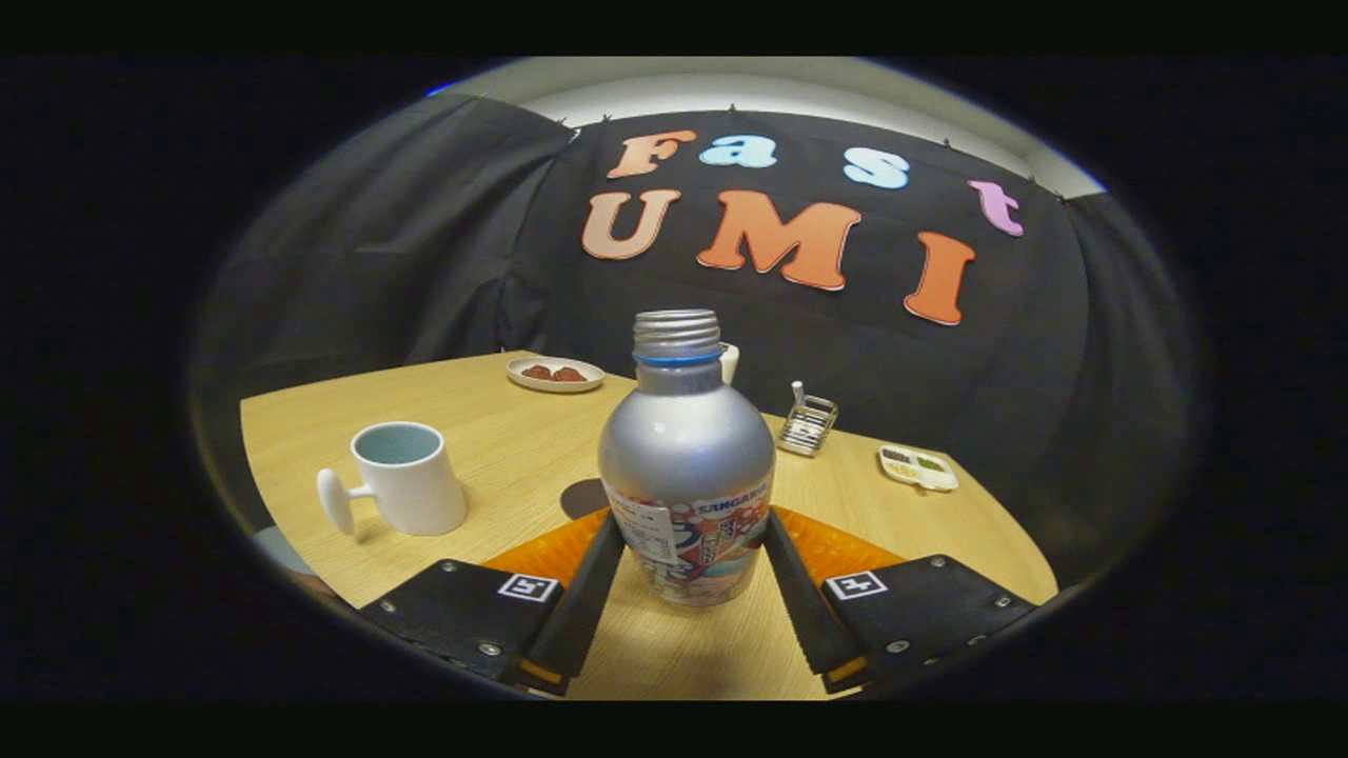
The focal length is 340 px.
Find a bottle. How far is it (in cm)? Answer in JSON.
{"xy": [686, 440], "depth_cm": 10.1}
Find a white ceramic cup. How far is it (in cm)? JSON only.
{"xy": [414, 487], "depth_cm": 17.9}
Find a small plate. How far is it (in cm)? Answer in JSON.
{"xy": [544, 361], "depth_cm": 76.9}
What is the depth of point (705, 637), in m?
0.173
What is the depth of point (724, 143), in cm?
66.5
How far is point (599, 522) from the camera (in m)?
0.133
